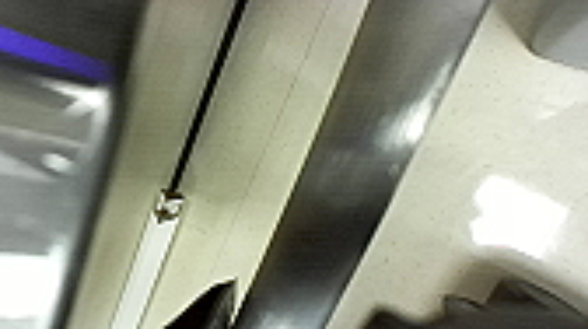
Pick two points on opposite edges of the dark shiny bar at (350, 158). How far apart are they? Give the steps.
Actual size ≈ 3.9 cm
Edge pixels: (315, 142), (397, 181)
Size in the image = √((397 - 315)² + (181 - 142)²) = 91 px
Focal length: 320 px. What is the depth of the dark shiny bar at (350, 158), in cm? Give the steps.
Depth = focal length × actual size / size in the image = 320 × 3.9 / 91 = 13.7 cm
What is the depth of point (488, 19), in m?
0.639
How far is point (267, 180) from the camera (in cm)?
85.9
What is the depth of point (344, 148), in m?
0.134
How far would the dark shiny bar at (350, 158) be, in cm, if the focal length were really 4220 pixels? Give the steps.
Depth = focal length × actual size / size in the image = 4220 × 3.9 / 91 = 180.9 cm
